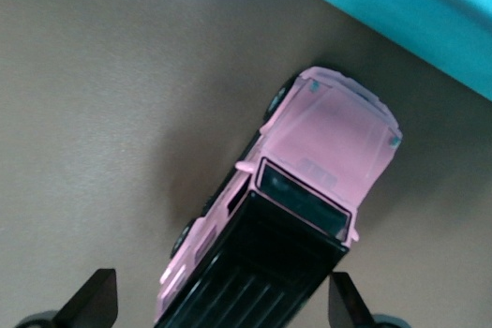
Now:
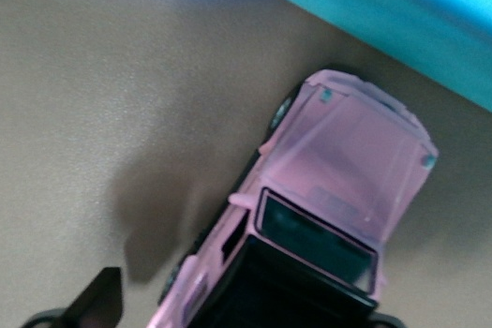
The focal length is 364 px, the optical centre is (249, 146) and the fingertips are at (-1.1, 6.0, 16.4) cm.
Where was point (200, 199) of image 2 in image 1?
[221, 159]
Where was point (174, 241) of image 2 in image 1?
[196, 194]
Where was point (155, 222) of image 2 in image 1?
[181, 178]
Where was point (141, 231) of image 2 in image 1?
[170, 187]
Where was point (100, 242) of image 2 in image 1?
[134, 194]
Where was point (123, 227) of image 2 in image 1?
[154, 183]
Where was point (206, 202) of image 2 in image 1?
[224, 162]
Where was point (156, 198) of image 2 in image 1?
[184, 158]
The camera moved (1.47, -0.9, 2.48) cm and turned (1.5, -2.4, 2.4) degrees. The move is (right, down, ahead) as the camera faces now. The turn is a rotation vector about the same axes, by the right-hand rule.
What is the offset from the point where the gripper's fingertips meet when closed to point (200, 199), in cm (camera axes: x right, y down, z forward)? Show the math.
Same point in image 1: (221, 159)
Lens distortion: small
Corrected for the turn = (221, 159) rotated by (-1.5, 2.4, -2.4) degrees = (237, 169)
Shift in x = 237 - 200 = 37 px
Pixels from centre = 237 - 249 = -12 px
Depth = (focal length * move right - pixels from centre * move ahead) / shift = (364 * 1.47 - (-12) * 2.48) / 37 = (535.08 - (-29.76)) / 37 = 564.84 / 37 = 15.3 cm
Right of the camera = (x - centre x) * depth / focal length = (200 - 249) * 15.3 / 364 = -2.1 cm
Down from the camera = (y - centre y) * depth / focal length = (199 - 146) * 15.3 / 364 = 2.2 cm
Offset = (right, down, depth) - fingertips = (-2.1, 2.2, 15.3) - (-1.1, 6.0, 16.4) = (-1.0, -3.8, -1.1) cm
Would the fingertips close on that exact spot? no
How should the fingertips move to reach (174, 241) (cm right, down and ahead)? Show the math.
Same point in image 1: (196, 194)
Lens distortion: small
Corrected for the turn = (196, 194) rotated by (-1.5, 2.4, -2.4) degrees = (214, 205)
Shift in x = 214 - 174 = 40 px
Pixels from centre = 214 - 249 = -35 px
Depth = (focal length * move right - pixels from centre * move ahead) / shift = (364 * 1.47 - (-35) * 2.48) / 40 = (535.08 - (-86.8)) / 40 = 621.88 / 40 = 15.5 cm
Right of the camera = (x - centre x) * depth / focal length = (174 - 249) * 15.5 / 364 = -3.2 cm
Down from the camera = (y - centre y) * depth / focal length = (241 - 146) * 15.5 / 364 = 4.0 cm
Offset = (right, down, depth) - fingertips = (-3.2, 4.0, 15.5) - (-1.1, 6.0, 16.4) = (-2.1, -2.0, -0.9) cm
Would the fingertips close on that exact spot? no
